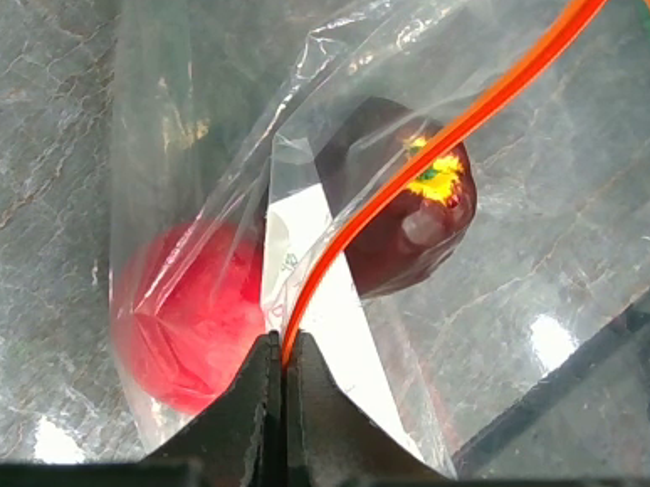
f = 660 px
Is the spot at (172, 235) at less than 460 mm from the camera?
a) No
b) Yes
b
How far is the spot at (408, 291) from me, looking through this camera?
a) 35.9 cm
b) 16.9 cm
a
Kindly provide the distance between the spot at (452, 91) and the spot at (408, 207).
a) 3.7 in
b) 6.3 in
b
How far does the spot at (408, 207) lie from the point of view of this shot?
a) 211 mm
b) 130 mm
a
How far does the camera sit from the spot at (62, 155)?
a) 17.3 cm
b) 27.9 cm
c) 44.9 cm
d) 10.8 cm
b
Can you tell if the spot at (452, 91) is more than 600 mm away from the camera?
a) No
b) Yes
a
